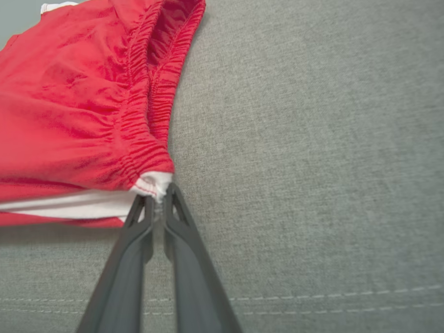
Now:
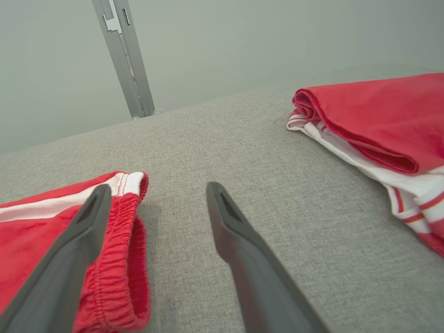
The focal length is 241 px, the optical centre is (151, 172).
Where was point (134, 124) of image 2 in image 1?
out of view
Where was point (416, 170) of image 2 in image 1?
out of view
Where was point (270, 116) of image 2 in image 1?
out of view
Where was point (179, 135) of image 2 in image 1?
out of view
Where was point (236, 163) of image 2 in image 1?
out of view
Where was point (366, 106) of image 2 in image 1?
out of view
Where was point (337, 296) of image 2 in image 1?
[325, 21]
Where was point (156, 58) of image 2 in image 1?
out of view
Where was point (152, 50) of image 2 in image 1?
out of view
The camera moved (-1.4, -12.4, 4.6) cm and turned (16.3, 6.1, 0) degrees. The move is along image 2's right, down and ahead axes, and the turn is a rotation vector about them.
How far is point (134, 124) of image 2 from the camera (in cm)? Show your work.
In image 1: out of view, so can't triangulate
Depth by eye ≈ 39.3 cm
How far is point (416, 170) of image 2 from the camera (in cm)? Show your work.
In image 1: out of view, so can't triangulate
Depth by eye ≈ 16.1 cm
